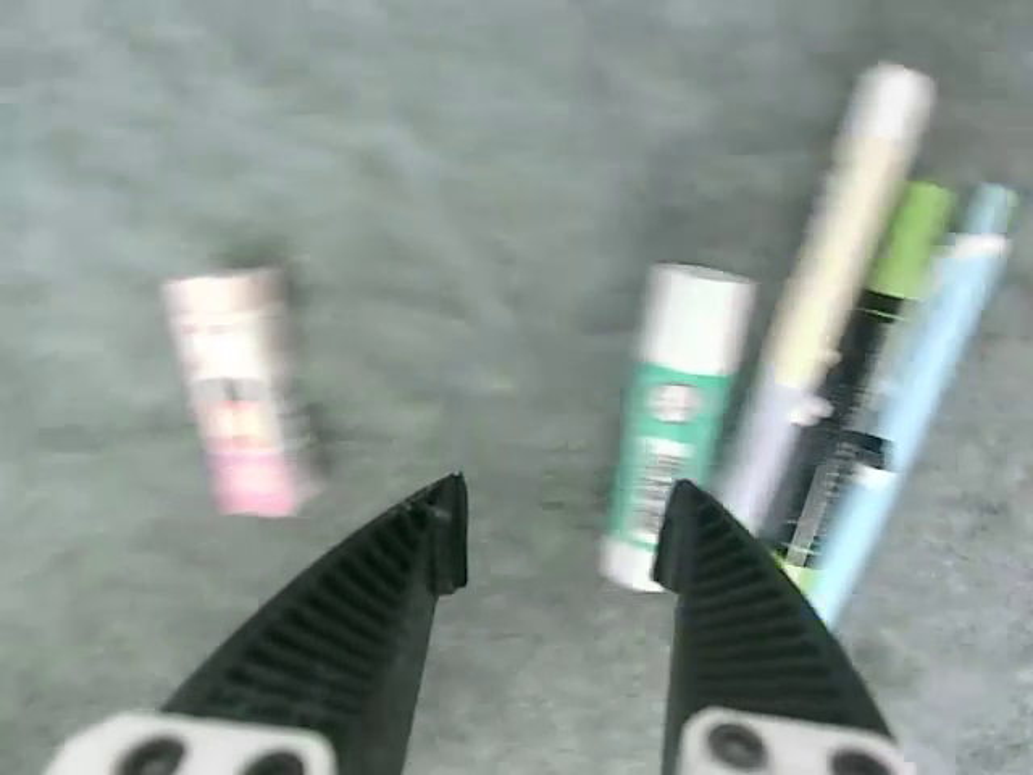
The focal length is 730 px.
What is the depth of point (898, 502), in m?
0.204
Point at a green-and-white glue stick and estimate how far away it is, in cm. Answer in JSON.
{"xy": [677, 418], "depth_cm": 17.9}
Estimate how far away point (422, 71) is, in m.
0.161
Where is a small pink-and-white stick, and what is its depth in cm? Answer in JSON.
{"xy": [239, 396], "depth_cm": 16.9}
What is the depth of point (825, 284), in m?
0.177
